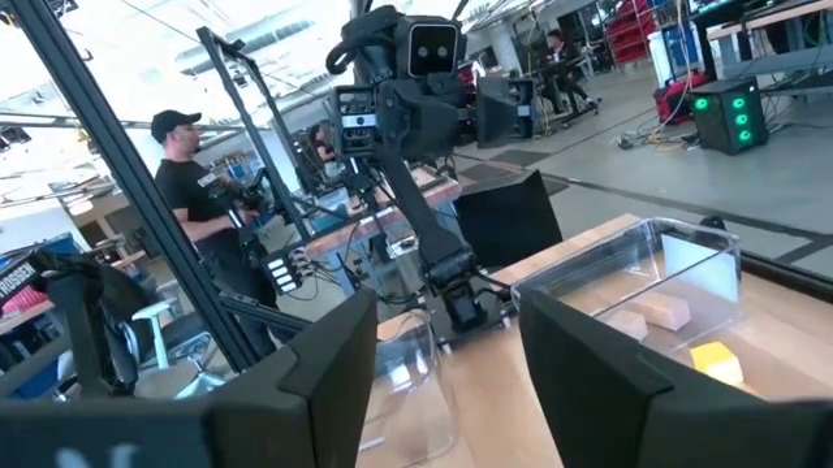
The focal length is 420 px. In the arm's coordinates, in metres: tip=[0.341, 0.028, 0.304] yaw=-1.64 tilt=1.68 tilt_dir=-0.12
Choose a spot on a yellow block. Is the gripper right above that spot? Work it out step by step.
Yellow block: at (716, 362)
Where the gripper would land: below the image
Gap right in the image ~ 0.190 m
Gap up in the image ~ 0.272 m
Image right, in the arm's axes = (cos(yaw), sin(yaw)) = (cos(-1.64), sin(-1.64)) = (-0.069, -0.998)
Image up, in the arm's axes = (-sin(yaw), cos(yaw)) = (0.998, -0.069)
Move = gap right * image right + gap up * image up = 0.190 * (-0.069, -0.998) + 0.272 * (0.998, -0.069) = (0.258, -0.208) m
Target = tip + move = (0.341, 0.028) + (0.258, -0.208) = (0.599, -0.180) m
Distance to move = sqrt(0.258**2 + (-0.208)**2) = 0.331 m
Lined up (within 0.02 m)? 0.331 >= 0.02, so no
